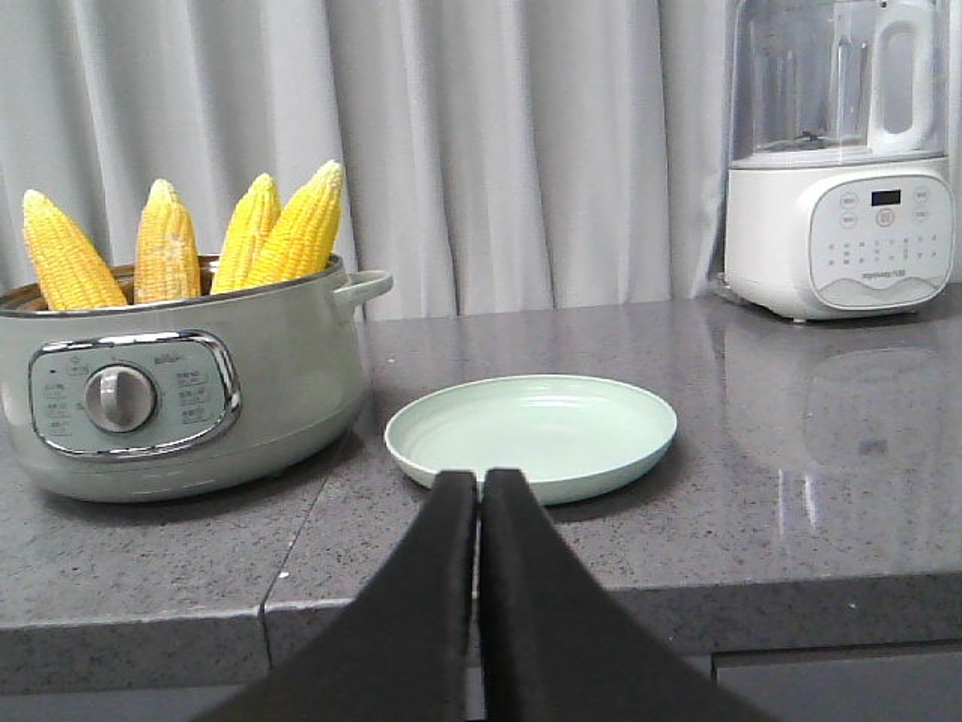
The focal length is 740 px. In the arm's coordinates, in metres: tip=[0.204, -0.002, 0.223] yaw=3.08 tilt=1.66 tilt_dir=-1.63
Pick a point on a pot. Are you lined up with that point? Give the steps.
Pot: pixel (188, 397)
Where the gripper would land, going straight down: below the picture
Error right in the picture ≈ -0.177 m
Error up in the picture ≈ 0.316 m
Picture right, in the arm's axes = (cos(yaw), sin(yaw)) = (cos(3.08), sin(3.08)) = (-0.998, 0.062)
Picture up, in the arm's axes = (-sin(yaw), cos(yaw)) = (-0.062, -0.998)
Move = error right · picture right + error up · picture up = -0.177 · (-0.998, 0.062) + 0.316 · (-0.062, -0.998) = (0.157, -0.326) m
New position = tip + move = (0.204, -0.002) + (0.157, -0.326) = (0.361, -0.328) m
Distance to move = √(0.157² + (-0.326)²) = 0.362 m
Lined up (within 0.02 m)? 0.362 ≥ 0.02, so no
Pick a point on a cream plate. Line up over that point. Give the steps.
Cream plate: pixel (582, 435)
Where the gripper would land, going straight down: below the picture
Error right in the picture ≈ 0.070 m
Error up in the picture ≈ 0.386 m
Picture right, in the arm's axes = (cos(yaw), sin(yaw)) = (cos(3.08), sin(3.08)) = (-0.998, 0.062)
Picture up, in the arm's axes = (-sin(yaw), cos(yaw)) = (-0.062, -0.998)
Move = error right · picture right + error up · picture up = 0.070 · (-0.998, 0.062) + 0.386 · (-0.062, -0.998) = (-0.094, -0.381) m
New position = tip + move = (0.204, -0.002) + (-0.094, -0.381) = (0.110, -0.383) m
Distance to move = √((-0.094)² + (-0.381)²) = 0.392 m
Lined up already (within 0.02 m)? 0.392 ≥ 0.02, so no
